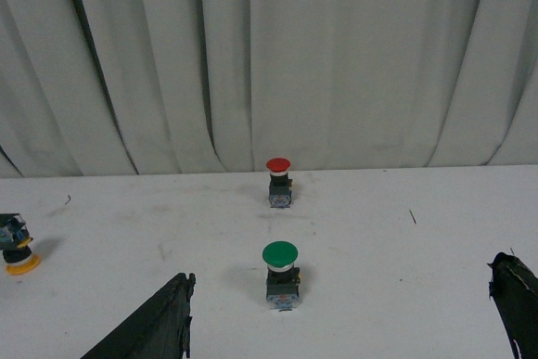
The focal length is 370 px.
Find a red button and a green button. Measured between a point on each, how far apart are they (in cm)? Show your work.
Red button: at (276, 164), depth ≈ 58.1 cm
Green button: at (279, 254), depth ≈ 39.1 cm
Offset in the image plane ≈ 11.0 cm
Depth offset = 58.1 − 39.1 = 19.0 cm
Distance = √(offset in the image plane² + depth offset²) = √(11.0² + 19.0²) = 22.0 cm
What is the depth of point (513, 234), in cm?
53.5
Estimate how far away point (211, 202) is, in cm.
62.8
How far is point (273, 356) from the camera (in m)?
0.372
